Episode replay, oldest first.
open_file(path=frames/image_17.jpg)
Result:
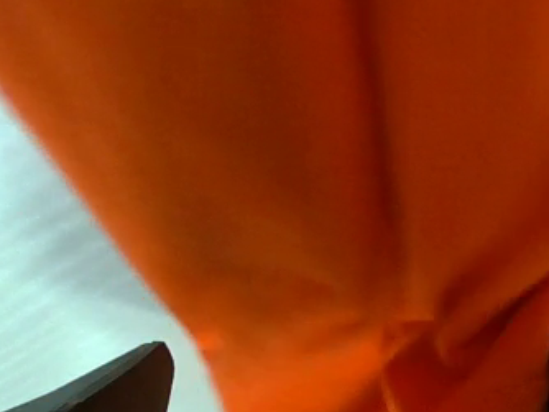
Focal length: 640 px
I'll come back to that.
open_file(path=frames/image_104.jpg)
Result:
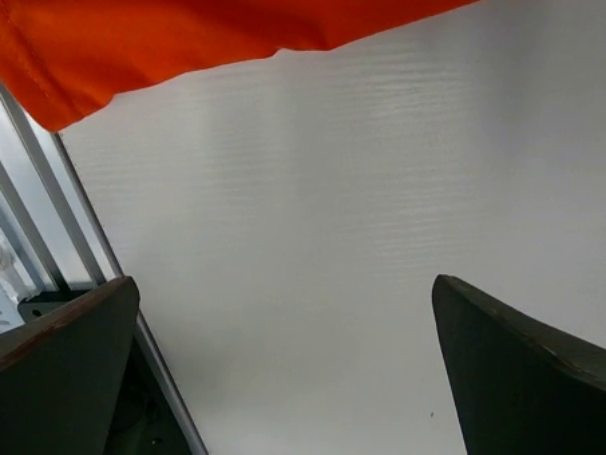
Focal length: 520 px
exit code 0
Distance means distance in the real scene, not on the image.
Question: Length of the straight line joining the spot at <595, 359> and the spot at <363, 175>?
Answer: 17.9 centimetres

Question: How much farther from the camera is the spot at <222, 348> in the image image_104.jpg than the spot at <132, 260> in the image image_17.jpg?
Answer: 21.5 centimetres

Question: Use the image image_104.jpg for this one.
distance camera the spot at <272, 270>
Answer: 30.3 centimetres

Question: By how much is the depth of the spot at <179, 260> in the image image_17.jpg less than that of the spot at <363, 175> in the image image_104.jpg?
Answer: 12.8 centimetres

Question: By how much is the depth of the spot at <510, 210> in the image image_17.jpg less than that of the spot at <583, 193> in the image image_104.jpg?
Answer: 12.9 centimetres

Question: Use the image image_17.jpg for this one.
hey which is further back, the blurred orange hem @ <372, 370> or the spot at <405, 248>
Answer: The blurred orange hem @ <372, 370>

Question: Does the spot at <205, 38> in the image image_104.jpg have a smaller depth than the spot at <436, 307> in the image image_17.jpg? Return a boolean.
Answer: False

